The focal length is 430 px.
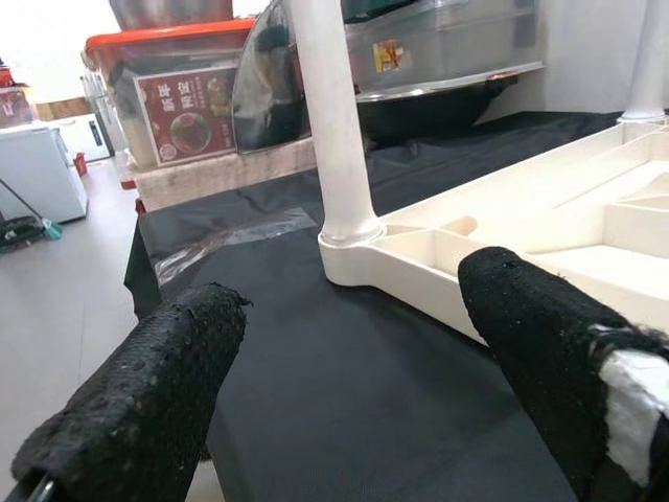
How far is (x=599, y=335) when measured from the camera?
0.206 ft

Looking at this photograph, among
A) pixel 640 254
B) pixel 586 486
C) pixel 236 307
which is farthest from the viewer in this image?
pixel 640 254

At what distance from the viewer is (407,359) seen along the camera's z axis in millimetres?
244

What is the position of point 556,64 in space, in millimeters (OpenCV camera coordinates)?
(411, -356, 818)

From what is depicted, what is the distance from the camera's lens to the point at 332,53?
0.281 m

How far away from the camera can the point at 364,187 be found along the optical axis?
0.316m

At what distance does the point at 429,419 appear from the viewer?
0.665ft

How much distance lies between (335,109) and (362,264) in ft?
0.362

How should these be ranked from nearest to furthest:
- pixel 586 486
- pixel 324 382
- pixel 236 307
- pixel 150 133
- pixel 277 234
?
pixel 586 486 < pixel 236 307 < pixel 324 382 < pixel 277 234 < pixel 150 133

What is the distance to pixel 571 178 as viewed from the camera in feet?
1.364

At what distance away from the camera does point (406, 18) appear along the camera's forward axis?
75.4 centimetres

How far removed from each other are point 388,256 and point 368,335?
0.054 metres

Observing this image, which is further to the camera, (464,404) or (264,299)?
(264,299)

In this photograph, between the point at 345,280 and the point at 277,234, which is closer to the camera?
the point at 345,280

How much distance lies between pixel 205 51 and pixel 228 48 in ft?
0.167

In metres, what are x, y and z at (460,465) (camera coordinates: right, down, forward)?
(0.049, 0.090, 0.178)

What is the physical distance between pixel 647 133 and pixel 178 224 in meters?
0.556

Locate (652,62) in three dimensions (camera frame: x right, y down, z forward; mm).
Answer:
(362, -219, 501)

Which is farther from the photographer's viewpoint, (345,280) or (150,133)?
(150,133)

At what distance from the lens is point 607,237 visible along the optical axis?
1.002 feet

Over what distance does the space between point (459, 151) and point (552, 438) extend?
0.625 meters

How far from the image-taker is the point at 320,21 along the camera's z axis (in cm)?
27.3

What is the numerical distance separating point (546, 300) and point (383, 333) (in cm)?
20.0
